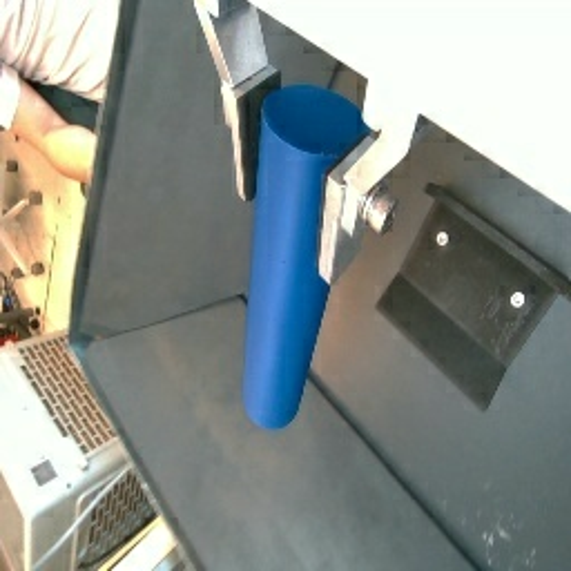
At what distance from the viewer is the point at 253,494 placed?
0.397 meters

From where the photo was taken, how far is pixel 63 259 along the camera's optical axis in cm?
217.5

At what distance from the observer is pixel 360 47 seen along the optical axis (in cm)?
7.9

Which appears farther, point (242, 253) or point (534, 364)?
point (242, 253)

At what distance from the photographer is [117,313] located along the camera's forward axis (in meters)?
0.481

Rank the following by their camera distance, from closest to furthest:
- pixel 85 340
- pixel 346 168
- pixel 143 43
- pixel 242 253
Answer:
pixel 346 168 < pixel 143 43 < pixel 242 253 < pixel 85 340

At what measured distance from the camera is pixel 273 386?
0.202 metres

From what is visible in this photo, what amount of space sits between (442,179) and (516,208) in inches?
2.59

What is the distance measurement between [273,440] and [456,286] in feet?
0.789

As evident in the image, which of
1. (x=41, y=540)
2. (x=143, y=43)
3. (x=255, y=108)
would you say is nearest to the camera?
(x=255, y=108)

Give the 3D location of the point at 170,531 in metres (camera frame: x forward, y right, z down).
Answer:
(0.402, -0.126, 0.216)

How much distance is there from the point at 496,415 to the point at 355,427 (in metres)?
0.150

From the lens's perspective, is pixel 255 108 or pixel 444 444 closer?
pixel 255 108

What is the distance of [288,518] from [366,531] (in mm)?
85

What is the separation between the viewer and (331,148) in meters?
0.120

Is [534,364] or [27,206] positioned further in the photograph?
[27,206]

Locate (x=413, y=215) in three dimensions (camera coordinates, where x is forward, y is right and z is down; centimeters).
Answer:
(35.8, 13.9, -5.4)

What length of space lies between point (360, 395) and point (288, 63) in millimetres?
294

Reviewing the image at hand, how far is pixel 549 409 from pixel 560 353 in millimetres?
40

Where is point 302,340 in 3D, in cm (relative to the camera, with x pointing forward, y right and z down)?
(18.0, 1.2, 2.1)

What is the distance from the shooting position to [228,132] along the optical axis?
1.301 ft

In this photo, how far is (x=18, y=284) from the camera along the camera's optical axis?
258.8cm

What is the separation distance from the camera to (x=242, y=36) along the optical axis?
0.124 meters
